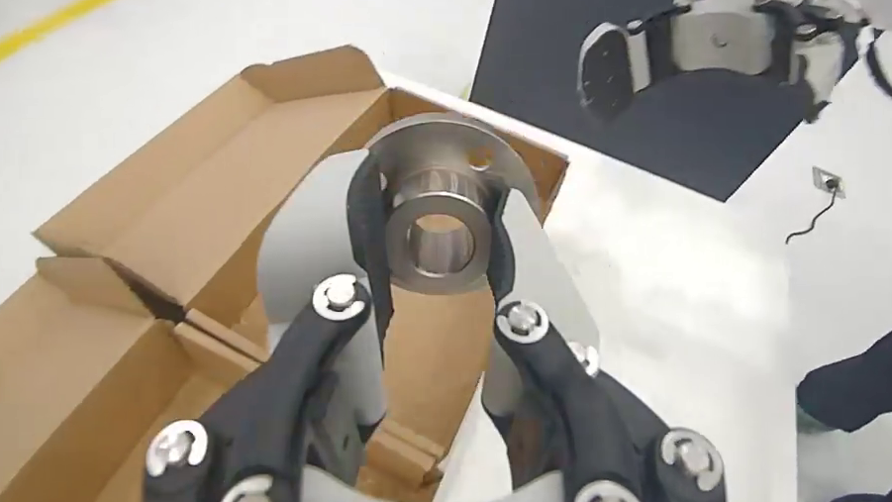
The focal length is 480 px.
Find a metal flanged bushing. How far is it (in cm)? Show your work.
Location: (448, 173)
Edges: (443, 113), (474, 287)
Size in the image = √((474 − 443)² + (287 − 113)²) = 177 px
Real size ≈ 4.9 cm
Depth = focal length × real size ÷ size in the image = 480 × 4.9 ÷ 177 = 13.3 cm
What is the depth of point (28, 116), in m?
1.409
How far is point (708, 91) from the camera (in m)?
1.047
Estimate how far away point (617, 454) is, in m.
0.068
